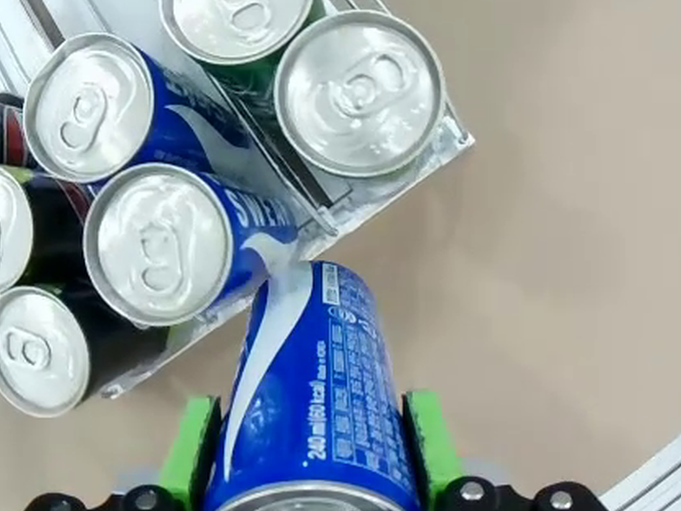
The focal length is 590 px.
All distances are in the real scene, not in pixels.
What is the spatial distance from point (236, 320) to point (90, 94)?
0.175 m

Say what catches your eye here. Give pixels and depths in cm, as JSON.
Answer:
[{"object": "blue can", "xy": [315, 446], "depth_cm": 11.1}]

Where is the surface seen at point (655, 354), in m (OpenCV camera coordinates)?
(0.185, 0.059, 0.309)

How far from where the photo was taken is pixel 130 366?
0.810ft

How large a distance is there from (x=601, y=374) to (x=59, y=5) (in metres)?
0.399

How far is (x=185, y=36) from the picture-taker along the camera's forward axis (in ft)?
0.589

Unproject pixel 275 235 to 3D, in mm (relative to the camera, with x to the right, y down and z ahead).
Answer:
(-27, -9, 248)

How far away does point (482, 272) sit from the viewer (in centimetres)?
31.5

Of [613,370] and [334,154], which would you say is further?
[613,370]

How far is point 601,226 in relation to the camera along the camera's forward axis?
1.010ft

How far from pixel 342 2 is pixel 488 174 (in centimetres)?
12.6

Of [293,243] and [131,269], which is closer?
[131,269]

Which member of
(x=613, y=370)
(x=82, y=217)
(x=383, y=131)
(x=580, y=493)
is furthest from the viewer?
(x=613, y=370)

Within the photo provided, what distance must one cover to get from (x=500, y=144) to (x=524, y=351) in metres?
0.115

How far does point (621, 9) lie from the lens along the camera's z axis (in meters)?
0.298

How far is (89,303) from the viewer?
216 mm

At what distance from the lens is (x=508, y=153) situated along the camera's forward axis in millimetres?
310

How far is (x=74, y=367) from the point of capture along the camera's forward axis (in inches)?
8.11
